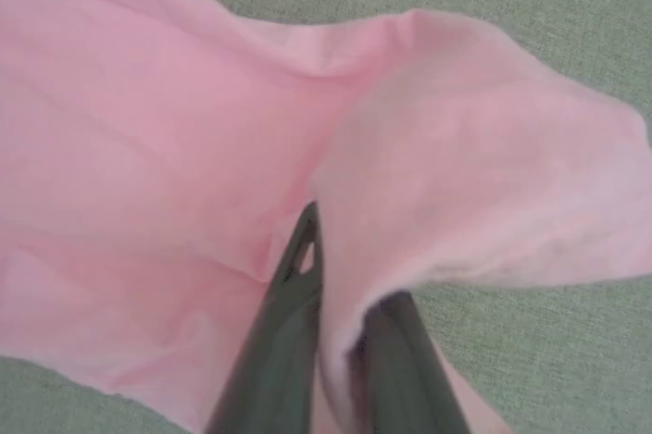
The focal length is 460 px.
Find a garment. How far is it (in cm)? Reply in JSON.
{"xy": [38, 143], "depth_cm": 15.6}
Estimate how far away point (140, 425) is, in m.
0.17
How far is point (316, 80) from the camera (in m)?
0.17
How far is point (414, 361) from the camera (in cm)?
6.5
